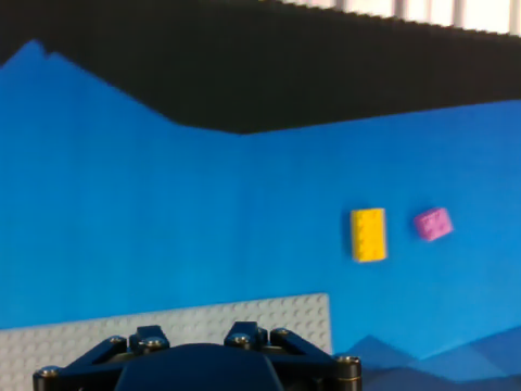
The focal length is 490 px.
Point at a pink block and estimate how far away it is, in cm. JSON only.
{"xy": [432, 222], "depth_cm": 31.6}
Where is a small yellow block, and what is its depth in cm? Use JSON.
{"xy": [367, 217], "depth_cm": 31.1}
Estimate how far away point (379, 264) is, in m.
0.320
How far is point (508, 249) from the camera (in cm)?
32.8
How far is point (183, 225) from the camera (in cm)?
30.6
